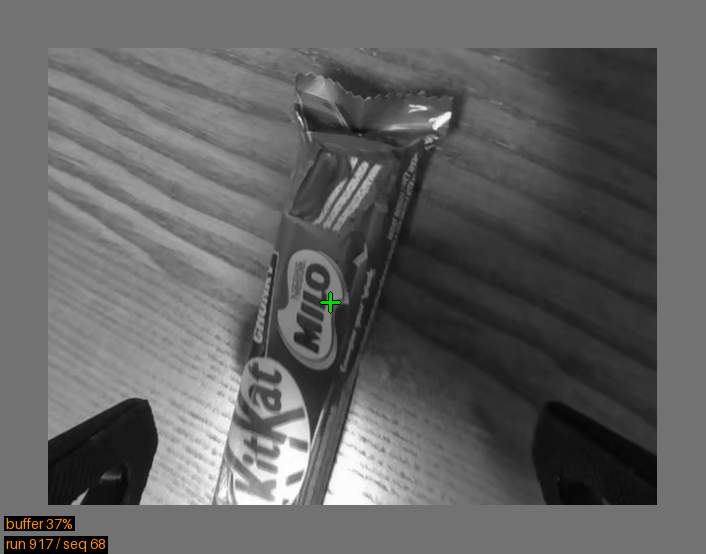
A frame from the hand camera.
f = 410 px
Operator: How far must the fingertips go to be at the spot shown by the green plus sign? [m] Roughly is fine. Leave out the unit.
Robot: 0.03
